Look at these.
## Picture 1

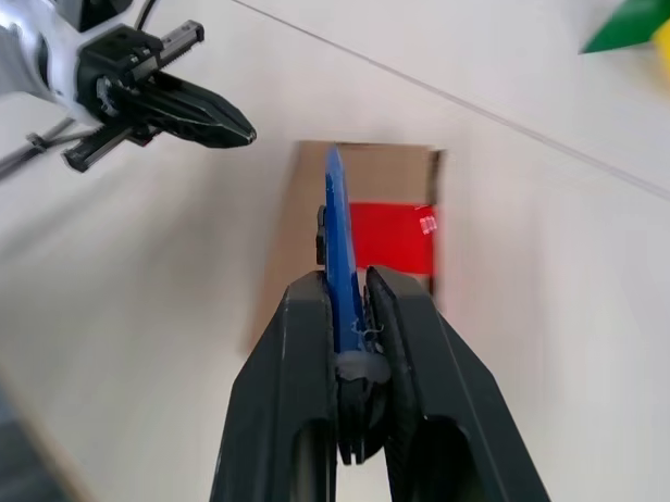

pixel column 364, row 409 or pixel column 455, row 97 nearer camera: Pixel column 364, row 409.
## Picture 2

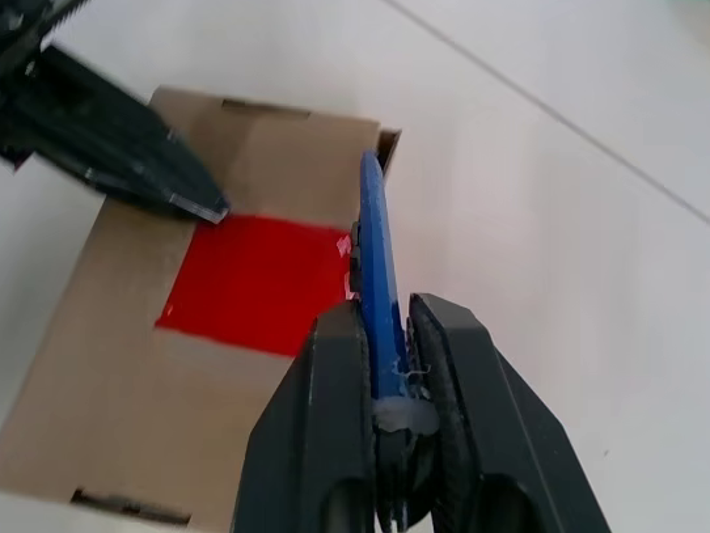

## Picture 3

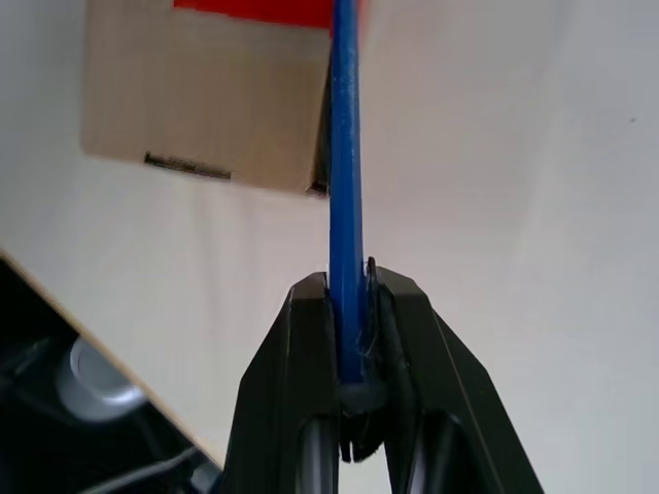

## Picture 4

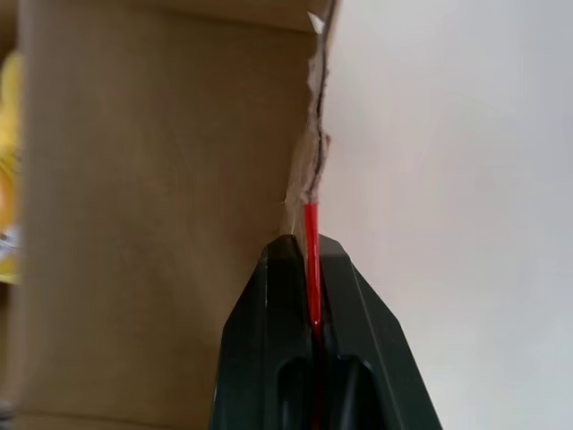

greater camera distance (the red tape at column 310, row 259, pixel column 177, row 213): Pixel column 177, row 213.
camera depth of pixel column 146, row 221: 5 inches.
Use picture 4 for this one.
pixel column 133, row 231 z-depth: 5 inches.
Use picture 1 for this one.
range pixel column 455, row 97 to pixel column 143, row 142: 10 inches.
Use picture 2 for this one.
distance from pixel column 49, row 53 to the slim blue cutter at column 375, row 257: 5 inches.
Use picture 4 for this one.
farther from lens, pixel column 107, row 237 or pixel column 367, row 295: Pixel column 107, row 237.
